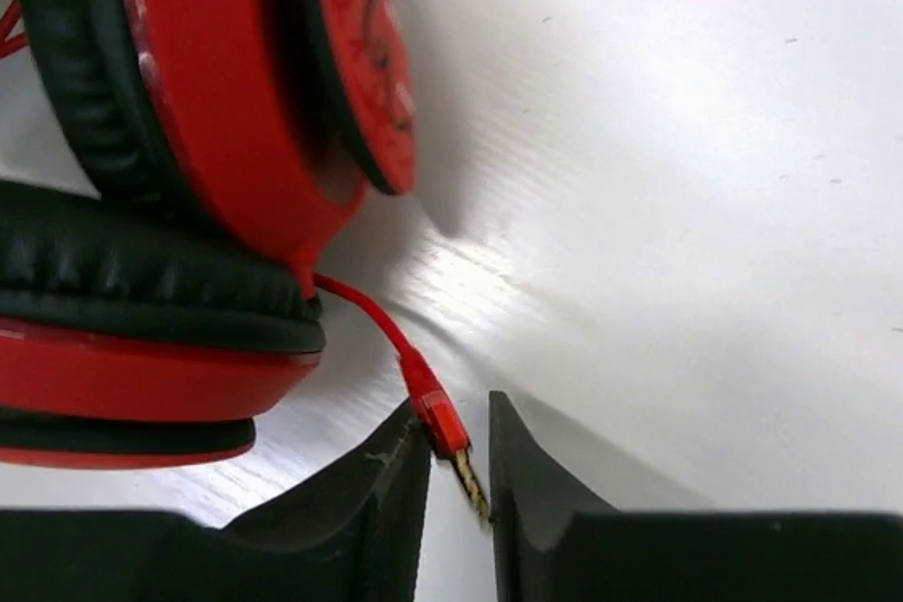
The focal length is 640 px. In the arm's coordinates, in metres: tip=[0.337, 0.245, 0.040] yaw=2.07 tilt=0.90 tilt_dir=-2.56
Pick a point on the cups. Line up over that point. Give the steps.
Cups: pixel (195, 104)
Spot straight below the gripper: (474, 395)
Gap right in the picture ≈ -0.034 m
Gap up in the picture ≈ 0.052 m
Picture right, in the arm's axes = (cos(yaw), sin(yaw)) = (cos(2.07), sin(2.07)) = (-0.479, 0.878)
Picture up, in the arm's axes = (-sin(yaw), cos(yaw)) = (-0.878, -0.479)
Move = gap right * picture right + gap up * picture up = -0.034 * (-0.479, 0.878) + 0.052 * (-0.878, -0.479) = (-0.029, -0.055) m
Target = tip + move = (0.337, 0.245) + (-0.029, -0.055) = (0.308, 0.190) m
Distance to move = sqrt((-0.029)^2 + (-0.055)^2) = 0.062 m
Lined up before the move (within 0.02 m)? 0.062 >= 0.02, so no
